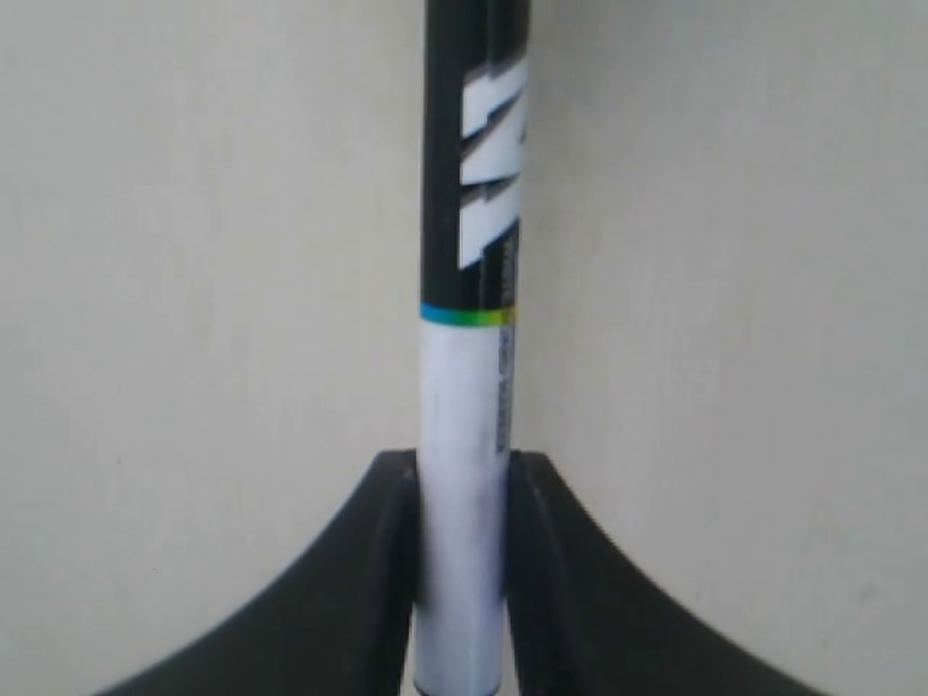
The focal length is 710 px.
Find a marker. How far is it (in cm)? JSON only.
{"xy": [479, 36], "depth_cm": 8.8}
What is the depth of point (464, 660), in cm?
10.6
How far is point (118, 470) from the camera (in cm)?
24.8
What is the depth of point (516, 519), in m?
0.100
